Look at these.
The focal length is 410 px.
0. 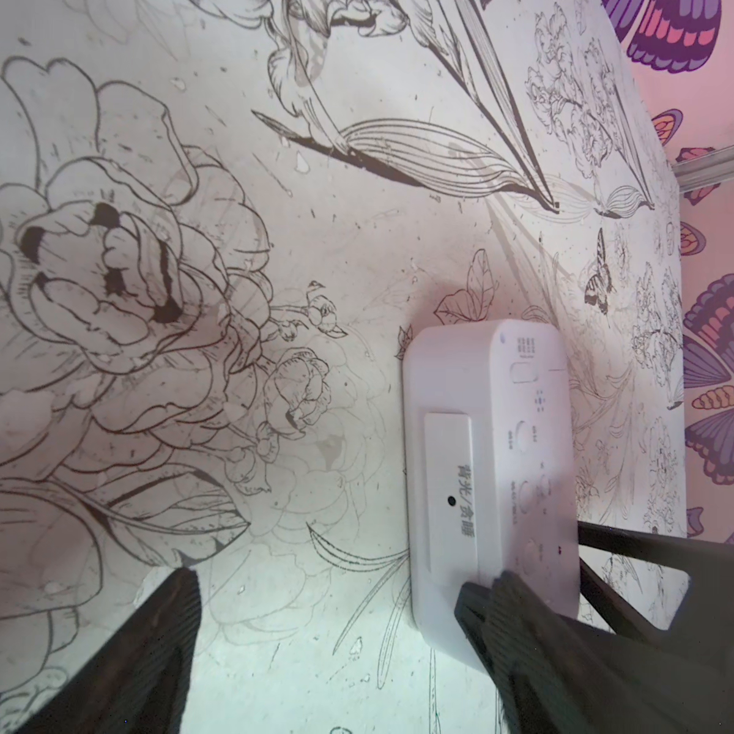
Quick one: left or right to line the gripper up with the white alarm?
right
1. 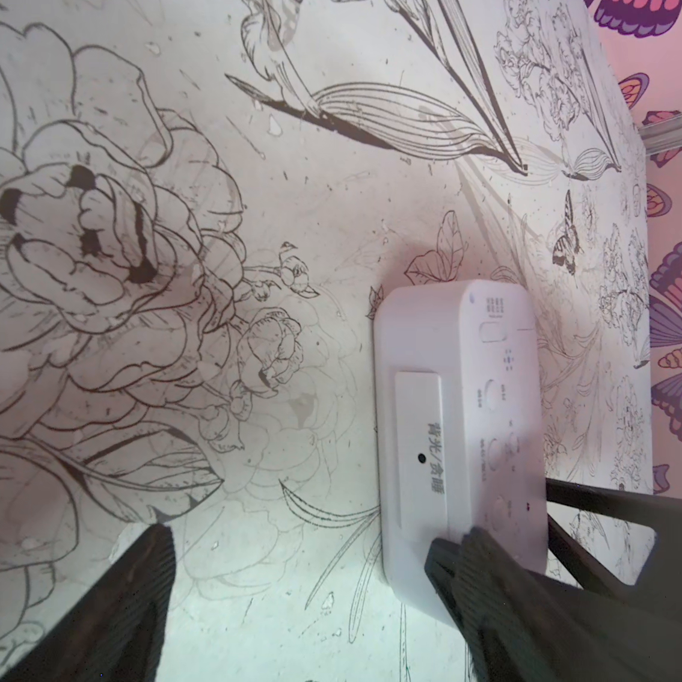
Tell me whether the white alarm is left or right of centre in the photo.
right
